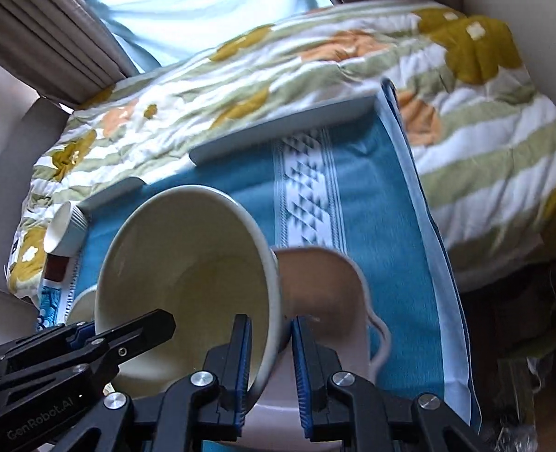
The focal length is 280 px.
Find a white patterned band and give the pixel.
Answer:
(310, 196)

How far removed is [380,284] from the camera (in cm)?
23.0

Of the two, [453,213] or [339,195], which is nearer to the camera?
[339,195]

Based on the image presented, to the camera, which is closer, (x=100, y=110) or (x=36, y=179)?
(x=36, y=179)

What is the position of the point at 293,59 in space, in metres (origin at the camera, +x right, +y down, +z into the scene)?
(0.052, -0.510, 0.760)

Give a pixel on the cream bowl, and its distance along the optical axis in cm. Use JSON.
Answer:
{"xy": [207, 268], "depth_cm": 16.3}

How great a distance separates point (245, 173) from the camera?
0.351 metres

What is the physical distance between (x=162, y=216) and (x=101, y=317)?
67 mm

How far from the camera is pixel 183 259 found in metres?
0.158

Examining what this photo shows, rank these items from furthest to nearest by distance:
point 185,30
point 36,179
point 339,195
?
point 185,30
point 36,179
point 339,195

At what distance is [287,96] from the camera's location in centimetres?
62.7

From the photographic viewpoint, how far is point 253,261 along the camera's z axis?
148mm

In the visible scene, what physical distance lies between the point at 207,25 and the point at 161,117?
2.169ft

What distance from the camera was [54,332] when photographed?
122 millimetres

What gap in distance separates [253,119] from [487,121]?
20.81 inches

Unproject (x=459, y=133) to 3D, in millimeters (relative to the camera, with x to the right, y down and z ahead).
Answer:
(358, -192, 459)

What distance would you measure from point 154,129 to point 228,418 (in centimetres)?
101.4

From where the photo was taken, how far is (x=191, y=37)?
1183mm

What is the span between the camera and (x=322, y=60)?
679 millimetres
